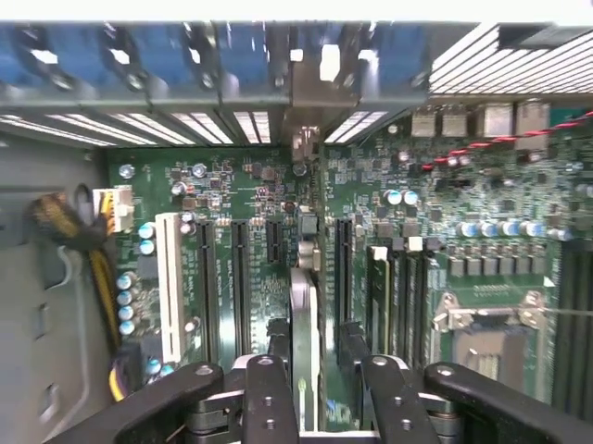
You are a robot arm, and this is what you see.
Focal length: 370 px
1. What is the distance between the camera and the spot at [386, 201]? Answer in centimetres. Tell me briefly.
The z-distance from the camera to the spot at [386, 201] is 22.1 cm.
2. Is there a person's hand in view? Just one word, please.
No
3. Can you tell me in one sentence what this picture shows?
A robot gripper with black fingers reaches into an open computer case, over a green circuit board with slots, chips and a card standing upright between the fingers.
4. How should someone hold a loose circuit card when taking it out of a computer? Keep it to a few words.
By its edges, gently.
